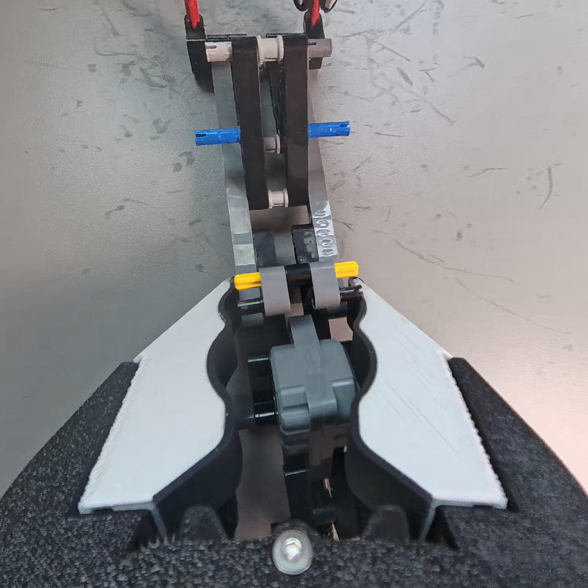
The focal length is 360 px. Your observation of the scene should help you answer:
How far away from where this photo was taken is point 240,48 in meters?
0.115

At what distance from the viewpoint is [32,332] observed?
0.476ft

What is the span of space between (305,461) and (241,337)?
0.059 m

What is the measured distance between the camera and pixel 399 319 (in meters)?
0.108

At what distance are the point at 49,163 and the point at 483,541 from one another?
0.189m

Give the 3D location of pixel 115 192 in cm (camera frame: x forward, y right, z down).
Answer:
(15.6, -7.5, -4.2)

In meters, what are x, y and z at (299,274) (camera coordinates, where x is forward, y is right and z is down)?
(0.115, 0.001, -0.005)

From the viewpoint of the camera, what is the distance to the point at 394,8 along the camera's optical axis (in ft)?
0.590

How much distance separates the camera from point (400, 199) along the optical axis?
169 millimetres

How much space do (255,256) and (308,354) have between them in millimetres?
49

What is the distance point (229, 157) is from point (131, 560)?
135 millimetres

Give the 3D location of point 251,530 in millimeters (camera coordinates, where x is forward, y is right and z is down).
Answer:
(143, -18, 98)

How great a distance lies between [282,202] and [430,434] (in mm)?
104

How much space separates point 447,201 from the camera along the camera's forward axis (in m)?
0.171

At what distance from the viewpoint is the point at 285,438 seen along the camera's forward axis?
102 millimetres

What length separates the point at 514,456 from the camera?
0.221 feet

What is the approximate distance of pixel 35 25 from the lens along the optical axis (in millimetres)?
161
